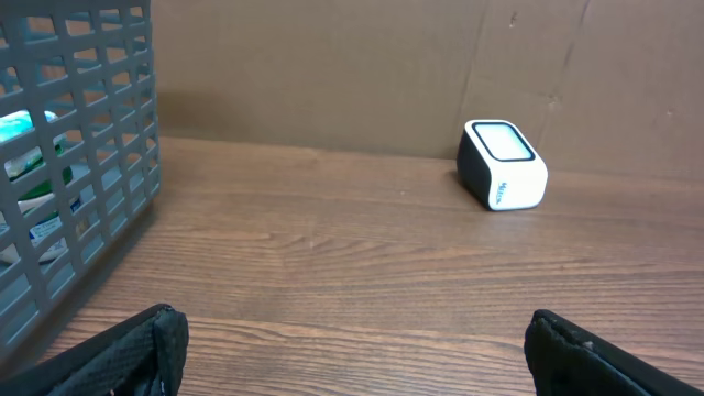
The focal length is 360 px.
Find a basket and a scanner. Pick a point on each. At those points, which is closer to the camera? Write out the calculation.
Basket: pixel (99, 165), depth ≈ 27.5 cm
Scanner: pixel (502, 165), depth ≈ 46.4 cm
Comparison: 27.5 < 46.4
Answer: basket
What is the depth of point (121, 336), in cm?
7.3
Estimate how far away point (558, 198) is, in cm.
53.0
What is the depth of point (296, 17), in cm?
53.0
